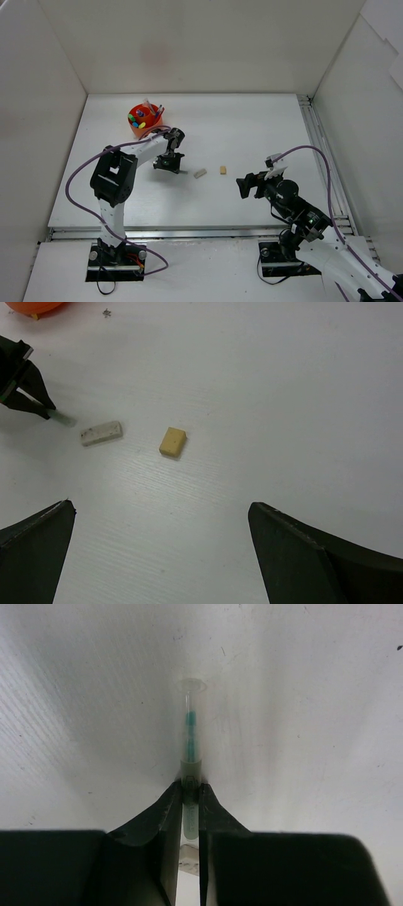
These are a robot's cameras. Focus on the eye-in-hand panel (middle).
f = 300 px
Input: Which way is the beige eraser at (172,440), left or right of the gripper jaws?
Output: Right
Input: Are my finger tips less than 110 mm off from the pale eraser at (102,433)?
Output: No
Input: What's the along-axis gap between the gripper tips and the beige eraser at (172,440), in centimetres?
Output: About 17 cm
